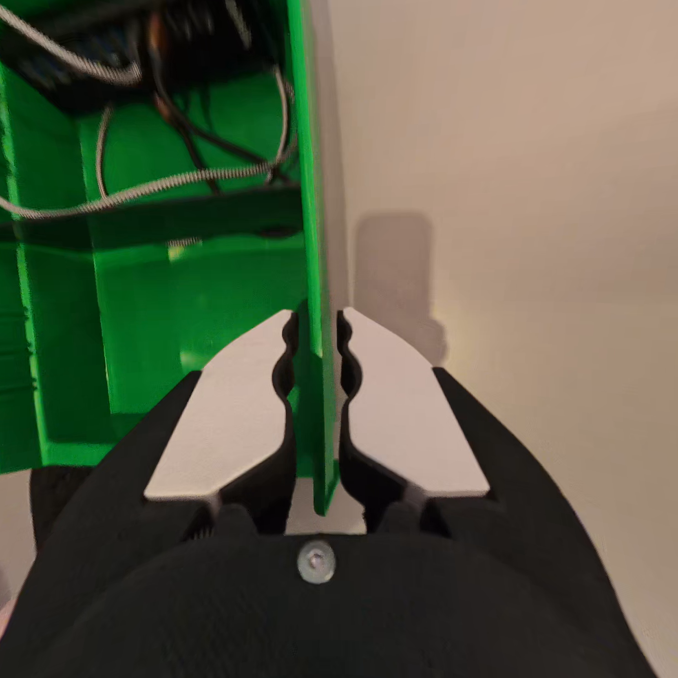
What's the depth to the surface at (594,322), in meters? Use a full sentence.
The depth of the surface at (594,322) is 0.202 m.
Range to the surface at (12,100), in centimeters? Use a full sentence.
Looking through the camera, the surface at (12,100) is about 19.2 cm away.
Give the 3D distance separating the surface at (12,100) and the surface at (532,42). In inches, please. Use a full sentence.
The actual distance between the surface at (12,100) and the surface at (532,42) is close to 12.5 in.
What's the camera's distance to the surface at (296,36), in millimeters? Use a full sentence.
The camera is separated from the surface at (296,36) by 116 mm.
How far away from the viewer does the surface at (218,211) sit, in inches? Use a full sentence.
The depth of the surface at (218,211) is 6.7 in.
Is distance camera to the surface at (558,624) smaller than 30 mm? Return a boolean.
False
